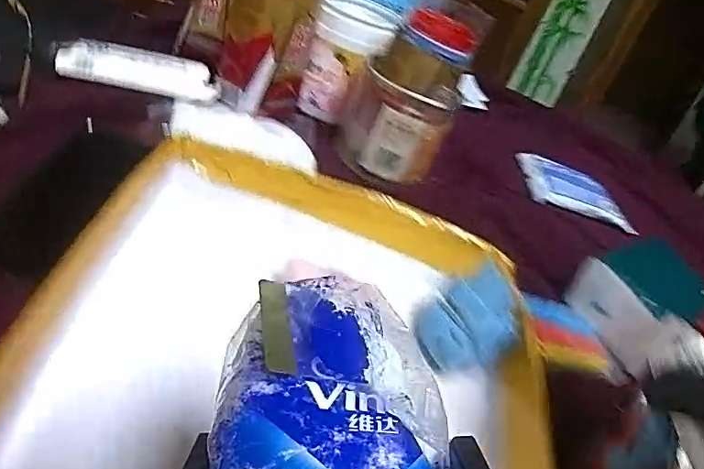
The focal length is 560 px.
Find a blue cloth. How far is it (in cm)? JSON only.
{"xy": [467, 325], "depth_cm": 29.9}
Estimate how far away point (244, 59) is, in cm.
41.3
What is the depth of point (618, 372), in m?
0.364
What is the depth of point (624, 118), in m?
4.184
